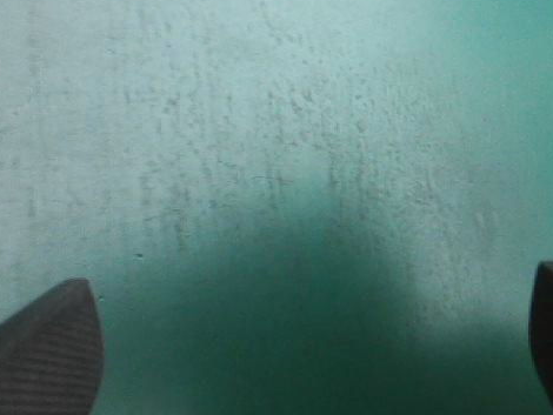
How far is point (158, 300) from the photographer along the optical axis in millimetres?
320

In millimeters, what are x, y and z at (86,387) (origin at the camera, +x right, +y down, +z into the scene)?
(-38, 36, 125)

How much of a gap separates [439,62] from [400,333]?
0.236 m

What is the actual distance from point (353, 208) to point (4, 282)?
22.0 centimetres

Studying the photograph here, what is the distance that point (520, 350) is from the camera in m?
0.469

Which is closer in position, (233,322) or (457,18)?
(233,322)

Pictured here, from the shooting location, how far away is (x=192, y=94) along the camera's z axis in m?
0.354

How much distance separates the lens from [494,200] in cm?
49.5

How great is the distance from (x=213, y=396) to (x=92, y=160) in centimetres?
14.2

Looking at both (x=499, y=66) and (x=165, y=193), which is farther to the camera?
(x=499, y=66)

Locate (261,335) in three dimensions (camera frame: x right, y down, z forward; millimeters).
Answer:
(-8, 74, 347)

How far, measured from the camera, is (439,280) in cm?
43.8

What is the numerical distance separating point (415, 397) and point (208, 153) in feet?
0.707

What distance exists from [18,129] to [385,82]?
10.65 inches

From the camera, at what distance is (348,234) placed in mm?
398

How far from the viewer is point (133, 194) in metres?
0.323

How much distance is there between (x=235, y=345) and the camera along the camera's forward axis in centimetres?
33.7

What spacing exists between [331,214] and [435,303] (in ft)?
0.364

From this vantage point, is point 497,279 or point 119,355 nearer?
point 119,355

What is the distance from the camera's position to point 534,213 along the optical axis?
0.522m

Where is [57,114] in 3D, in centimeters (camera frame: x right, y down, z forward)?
(-11.4, -4.9, 30.8)
